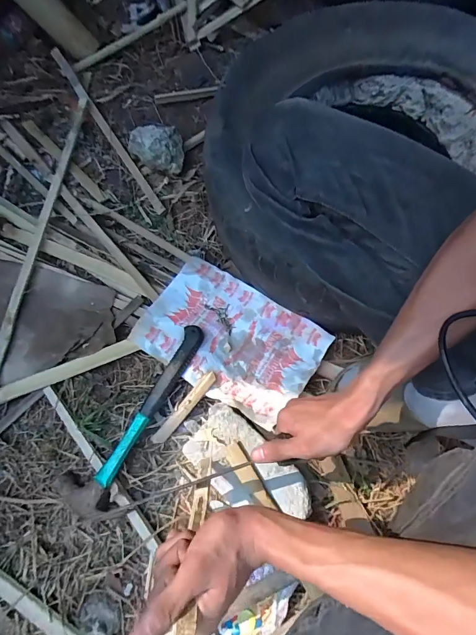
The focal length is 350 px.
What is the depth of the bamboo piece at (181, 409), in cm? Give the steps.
Edge pixels: (214, 373), (155, 443)
Real size ≈ 15.6 cm
Size in pixels = √((214 − 155)² + (443 − 373)²) = 92 px
Depth = focal length × real size ÷ size in pixels = 350 × 15.6 ÷ 92 = 59.3 cm
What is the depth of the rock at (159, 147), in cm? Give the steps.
Edge pixels: (128, 149), (183, 149)
Real size ≈ 11.9 cm
Size in pixels = 183 − 128 = 55 px
Depth = focal length × real size ÷ size in pixels = 350 × 11.9 ÷ 55 = 75.7 cm
